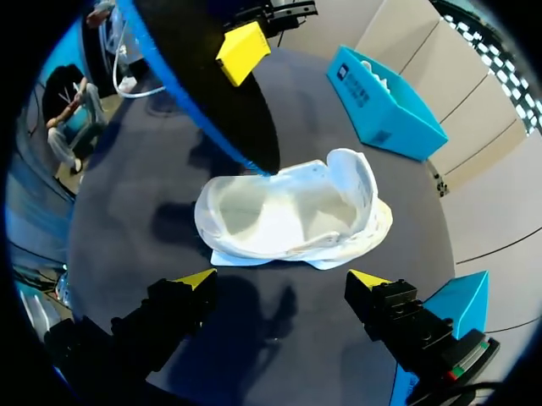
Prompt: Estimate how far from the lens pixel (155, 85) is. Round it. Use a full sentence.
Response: In camera coordinates, pixel (155, 85) has a depth of 31 centimetres.

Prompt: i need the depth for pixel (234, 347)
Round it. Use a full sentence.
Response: Along the camera's viewing axis, pixel (234, 347) is 18 centimetres out.

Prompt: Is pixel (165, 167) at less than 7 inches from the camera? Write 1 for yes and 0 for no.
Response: 0

